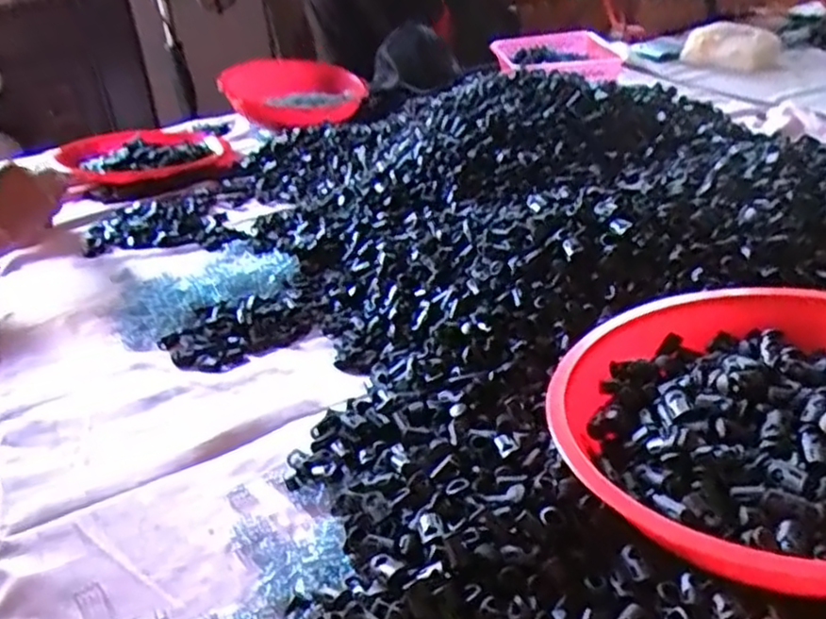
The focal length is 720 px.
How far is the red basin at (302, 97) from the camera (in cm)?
116.0
